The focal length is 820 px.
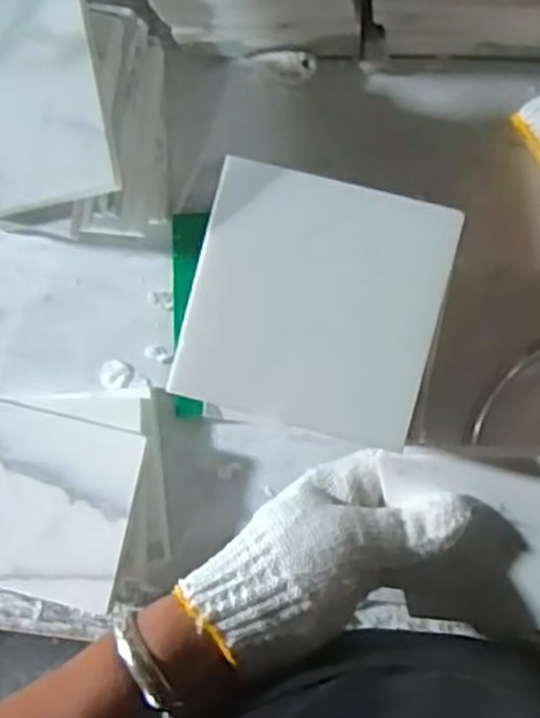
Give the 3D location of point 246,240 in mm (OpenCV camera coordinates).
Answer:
(-8, -47, 342)

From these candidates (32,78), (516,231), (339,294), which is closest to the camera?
(339,294)

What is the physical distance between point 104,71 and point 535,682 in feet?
1.131

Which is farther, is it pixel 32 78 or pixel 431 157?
pixel 431 157

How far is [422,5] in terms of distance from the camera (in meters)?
0.410

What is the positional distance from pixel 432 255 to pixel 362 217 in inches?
1.26

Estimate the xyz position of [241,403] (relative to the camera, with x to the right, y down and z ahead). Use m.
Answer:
(-0.011, 0.020, 0.342)

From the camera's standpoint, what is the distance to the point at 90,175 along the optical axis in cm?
38.0

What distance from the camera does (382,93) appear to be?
46.9cm

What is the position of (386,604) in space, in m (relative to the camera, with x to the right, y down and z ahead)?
(0.069, 0.144, 0.459)

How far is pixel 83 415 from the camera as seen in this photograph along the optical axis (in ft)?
1.519

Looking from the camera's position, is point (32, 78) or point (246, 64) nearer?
point (32, 78)

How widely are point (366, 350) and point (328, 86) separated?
0.672 ft

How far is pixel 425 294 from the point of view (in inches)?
12.87

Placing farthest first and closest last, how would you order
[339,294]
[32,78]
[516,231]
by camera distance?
[516,231] → [32,78] → [339,294]

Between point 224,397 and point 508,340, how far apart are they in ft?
0.586

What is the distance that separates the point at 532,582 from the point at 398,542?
70mm

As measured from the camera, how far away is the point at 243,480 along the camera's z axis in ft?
1.530

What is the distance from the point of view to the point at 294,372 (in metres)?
0.337

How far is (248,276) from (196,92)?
18.7 cm

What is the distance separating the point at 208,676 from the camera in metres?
0.350

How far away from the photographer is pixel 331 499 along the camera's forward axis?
1.249 feet

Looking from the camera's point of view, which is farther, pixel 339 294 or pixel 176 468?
pixel 176 468
